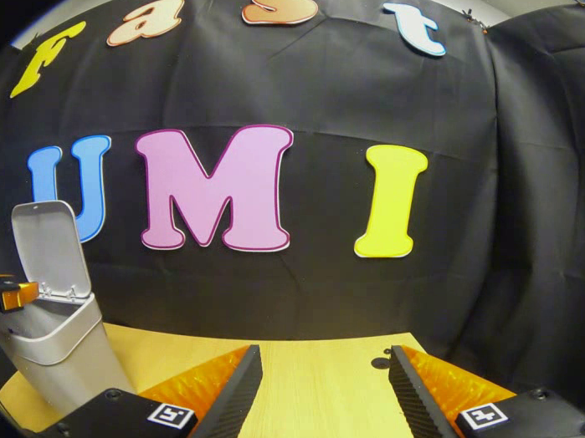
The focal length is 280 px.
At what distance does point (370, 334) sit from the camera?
0.689m

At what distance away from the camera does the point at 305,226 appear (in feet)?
1.978

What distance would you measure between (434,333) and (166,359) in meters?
0.816

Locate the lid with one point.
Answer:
(49, 257)

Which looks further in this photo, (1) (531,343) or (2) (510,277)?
(2) (510,277)

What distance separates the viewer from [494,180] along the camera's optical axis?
0.645m

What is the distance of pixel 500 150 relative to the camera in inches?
24.80

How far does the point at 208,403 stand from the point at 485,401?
0.110 m

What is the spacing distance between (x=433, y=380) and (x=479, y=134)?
0.823m

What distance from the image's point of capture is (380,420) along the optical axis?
1.155 ft

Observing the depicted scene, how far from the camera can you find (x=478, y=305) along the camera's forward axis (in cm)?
66.1

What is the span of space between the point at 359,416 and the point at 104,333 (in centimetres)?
51.7

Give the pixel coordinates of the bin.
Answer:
(53, 345)

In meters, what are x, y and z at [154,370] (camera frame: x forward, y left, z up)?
(0.480, 0.346, -0.398)

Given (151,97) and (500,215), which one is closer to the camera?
(151,97)

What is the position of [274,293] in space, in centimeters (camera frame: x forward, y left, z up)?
(63.6, 4.8, -20.9)

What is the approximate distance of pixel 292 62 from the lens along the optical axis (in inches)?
21.86

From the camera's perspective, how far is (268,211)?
0.584 meters

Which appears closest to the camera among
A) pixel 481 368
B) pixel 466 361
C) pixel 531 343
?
pixel 531 343
